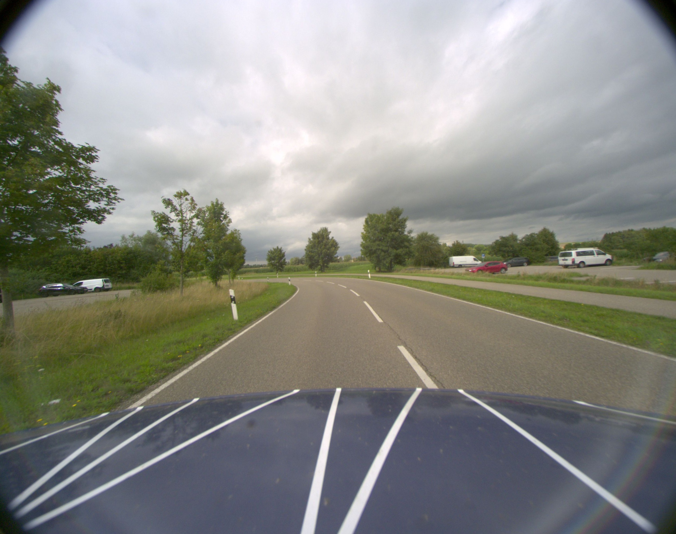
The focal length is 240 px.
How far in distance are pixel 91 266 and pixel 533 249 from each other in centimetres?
7122

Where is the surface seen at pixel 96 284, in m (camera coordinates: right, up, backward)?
(-32.81, -2.04, -32.08)

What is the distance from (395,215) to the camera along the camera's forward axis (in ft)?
134

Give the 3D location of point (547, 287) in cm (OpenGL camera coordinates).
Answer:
(1137, -101, -1295)

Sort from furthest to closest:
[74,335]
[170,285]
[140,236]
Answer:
[140,236] > [170,285] > [74,335]

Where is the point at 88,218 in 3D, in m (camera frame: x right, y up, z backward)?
(-6.96, 1.40, -6.57)

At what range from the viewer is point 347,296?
44.0ft

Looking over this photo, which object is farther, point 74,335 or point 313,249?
point 313,249

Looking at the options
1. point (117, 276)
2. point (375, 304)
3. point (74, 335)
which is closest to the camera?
point (74, 335)

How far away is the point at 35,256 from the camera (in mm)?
6002

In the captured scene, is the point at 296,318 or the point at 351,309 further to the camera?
the point at 351,309

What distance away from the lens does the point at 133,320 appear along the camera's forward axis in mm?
7140

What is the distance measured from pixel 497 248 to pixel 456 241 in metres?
19.9

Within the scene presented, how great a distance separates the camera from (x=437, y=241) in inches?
1976

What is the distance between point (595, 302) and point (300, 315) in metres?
11.1

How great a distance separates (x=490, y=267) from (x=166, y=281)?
32772 mm

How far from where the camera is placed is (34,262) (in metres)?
5.98

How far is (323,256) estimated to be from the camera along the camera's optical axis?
2212 inches

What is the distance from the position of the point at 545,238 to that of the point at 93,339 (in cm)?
6520

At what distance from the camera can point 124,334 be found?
266 inches

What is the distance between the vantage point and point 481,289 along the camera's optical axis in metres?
14.3

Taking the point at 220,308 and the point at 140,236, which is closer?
the point at 220,308

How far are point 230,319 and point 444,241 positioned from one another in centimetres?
5045
